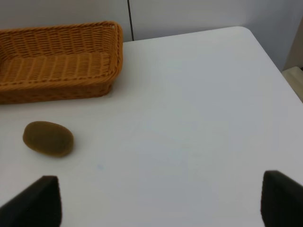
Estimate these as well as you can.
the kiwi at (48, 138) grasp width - 4.9 cm
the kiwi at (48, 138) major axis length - 7.6 cm
